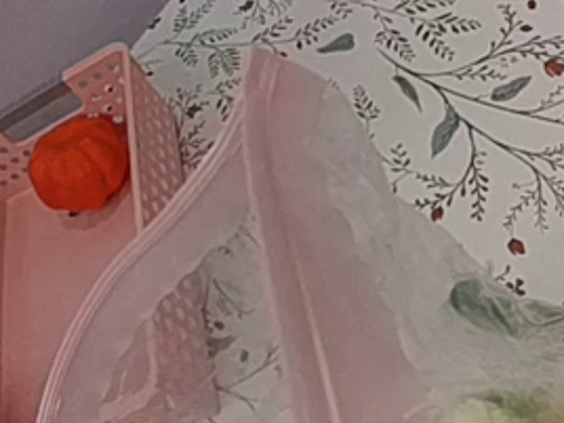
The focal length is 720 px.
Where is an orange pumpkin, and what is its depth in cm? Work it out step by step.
Pixel: (78, 163)
Edges: (75, 118), (83, 211)
Span in the image = √((83 - 75)² + (211 - 118)²) = 93 px
Physical span ≈ 7.4 cm
Distance = focal length · physical span / span in the image = 720 · 7.4 / 93 = 57.3 cm
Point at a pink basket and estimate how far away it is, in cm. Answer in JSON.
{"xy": [13, 268], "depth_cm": 58.0}
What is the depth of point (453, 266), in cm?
41.9
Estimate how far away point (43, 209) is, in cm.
60.2
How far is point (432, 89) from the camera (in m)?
0.49
